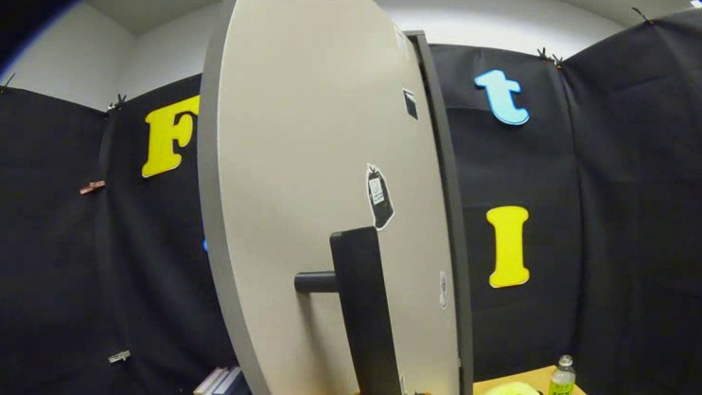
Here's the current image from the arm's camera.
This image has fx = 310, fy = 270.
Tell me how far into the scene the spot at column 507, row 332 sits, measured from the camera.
approx. 86.2 cm

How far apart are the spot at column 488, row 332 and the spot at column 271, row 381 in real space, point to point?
approx. 101.4 cm

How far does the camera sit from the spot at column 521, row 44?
approx. 96.7 cm

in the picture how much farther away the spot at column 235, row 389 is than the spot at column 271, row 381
approx. 42.0 cm

